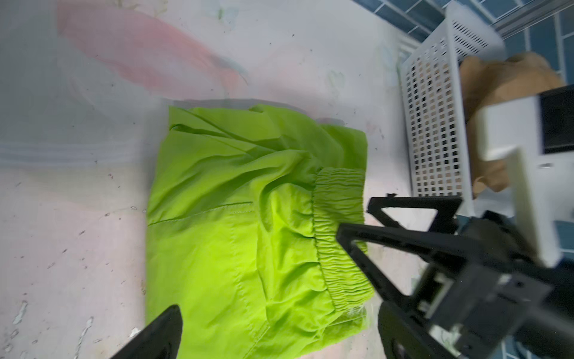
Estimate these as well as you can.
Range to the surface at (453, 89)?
33.2 cm
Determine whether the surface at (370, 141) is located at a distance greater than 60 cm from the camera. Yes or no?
no
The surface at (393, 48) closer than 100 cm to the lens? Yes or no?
yes
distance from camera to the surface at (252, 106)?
25.5 cm
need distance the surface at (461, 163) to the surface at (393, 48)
26.0 cm
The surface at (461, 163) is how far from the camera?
32.5 cm
